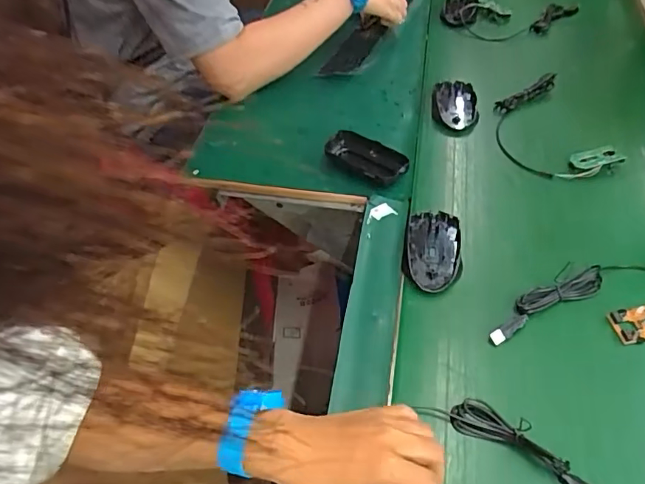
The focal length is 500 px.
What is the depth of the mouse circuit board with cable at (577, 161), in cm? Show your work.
Edges: (513, 93), (586, 178)
Physical size ≈ 16.0 cm
Apparent size = √((586 - 513)² + (178 - 93)²) = 112 px
Depth = focal length × physical size / apparent size = 500 × 16.0 / 112 = 71.4 cm
